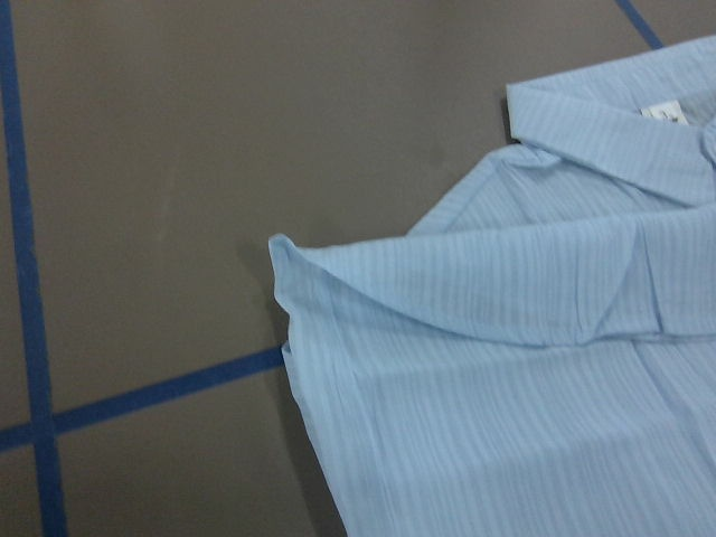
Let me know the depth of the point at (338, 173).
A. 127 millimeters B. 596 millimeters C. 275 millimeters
C.
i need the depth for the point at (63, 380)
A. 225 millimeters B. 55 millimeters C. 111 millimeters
A.
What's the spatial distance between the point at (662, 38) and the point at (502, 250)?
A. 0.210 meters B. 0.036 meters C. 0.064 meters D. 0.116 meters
A.
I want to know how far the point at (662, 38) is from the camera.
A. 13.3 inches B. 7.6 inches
A.
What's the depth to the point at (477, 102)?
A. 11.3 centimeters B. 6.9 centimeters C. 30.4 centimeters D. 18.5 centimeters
C.
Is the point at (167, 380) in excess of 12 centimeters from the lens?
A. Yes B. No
A.
